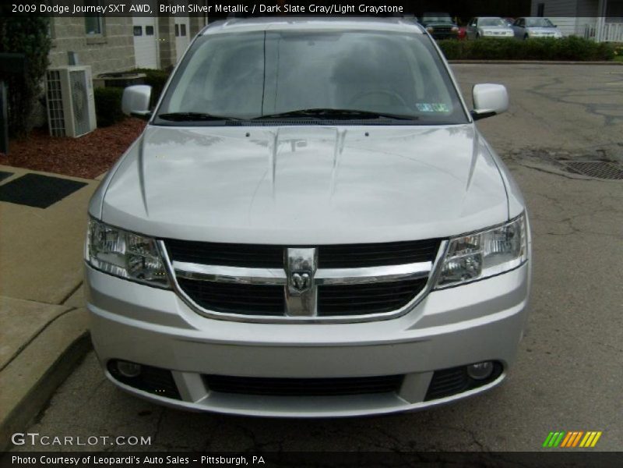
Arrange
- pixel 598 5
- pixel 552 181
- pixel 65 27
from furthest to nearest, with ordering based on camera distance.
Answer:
1. pixel 598 5
2. pixel 65 27
3. pixel 552 181

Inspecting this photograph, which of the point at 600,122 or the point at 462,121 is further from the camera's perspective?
the point at 600,122

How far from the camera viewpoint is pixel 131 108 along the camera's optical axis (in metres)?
4.40

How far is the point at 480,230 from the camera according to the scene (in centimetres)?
272

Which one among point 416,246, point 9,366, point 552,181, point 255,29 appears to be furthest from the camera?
point 552,181

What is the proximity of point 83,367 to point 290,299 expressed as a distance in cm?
166

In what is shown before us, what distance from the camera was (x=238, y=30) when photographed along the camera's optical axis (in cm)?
450

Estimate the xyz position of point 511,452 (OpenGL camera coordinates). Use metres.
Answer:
(0.86, -0.93, -2.94)

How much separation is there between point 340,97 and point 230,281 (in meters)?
1.78

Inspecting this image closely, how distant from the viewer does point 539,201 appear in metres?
6.69

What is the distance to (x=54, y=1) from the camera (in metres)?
10.2

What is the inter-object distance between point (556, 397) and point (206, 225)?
6.35ft

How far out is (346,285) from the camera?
2580mm

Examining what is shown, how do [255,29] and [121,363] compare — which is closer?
[121,363]

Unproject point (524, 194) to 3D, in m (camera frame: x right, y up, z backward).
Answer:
(2.13, 0.39, -6.86)

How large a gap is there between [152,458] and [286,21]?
3.02 metres

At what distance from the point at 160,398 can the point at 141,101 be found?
226 cm

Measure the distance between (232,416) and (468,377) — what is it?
3.15 ft

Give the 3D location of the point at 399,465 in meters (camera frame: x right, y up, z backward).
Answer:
(0.37, -0.96, -2.85)

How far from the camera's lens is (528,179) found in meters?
7.59

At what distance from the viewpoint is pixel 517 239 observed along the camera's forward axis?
2.85 meters

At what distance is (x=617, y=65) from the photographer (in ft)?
78.5

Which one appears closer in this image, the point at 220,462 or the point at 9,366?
the point at 220,462
